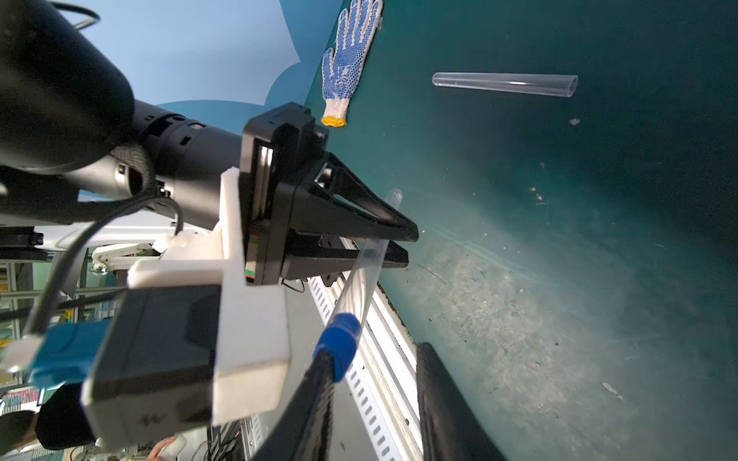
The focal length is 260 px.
**Question:** The spot at (304, 30) or the spot at (207, 134), which one's closer?
**Answer:** The spot at (207, 134).

**Question:** Now find how far the spot at (304, 30) is from the spot at (207, 134).
**Answer:** 18.8 inches.

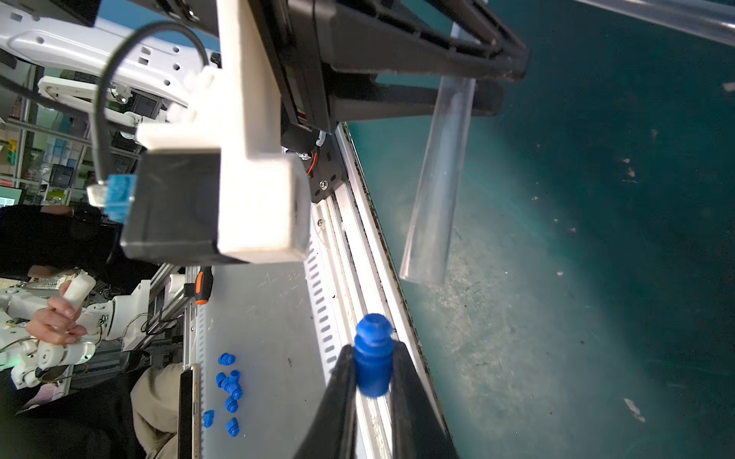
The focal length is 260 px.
**Question:** The spot at (296, 256) or the spot at (422, 356), which one's closer?
**Answer:** The spot at (296, 256).

**Question:** Now find how far the spot at (283, 313) is from the spot at (422, 356).
**Answer:** 9.0 inches.

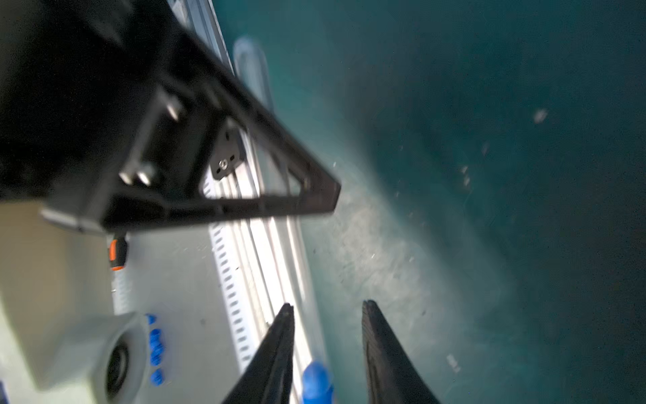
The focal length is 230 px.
**Question:** The spot at (309, 162) or the spot at (313, 267), which one's closer?
**Answer:** The spot at (309, 162).

**Question:** Now find how far the spot at (459, 184) is from the spot at (348, 328).
**Answer:** 6.5 inches.

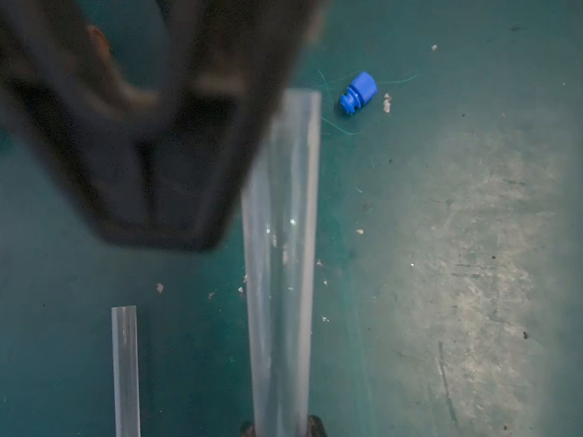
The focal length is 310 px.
**Question:** Now find how far the spot at (480, 273) is from the spot at (323, 220).
**Answer:** 3.7 inches.

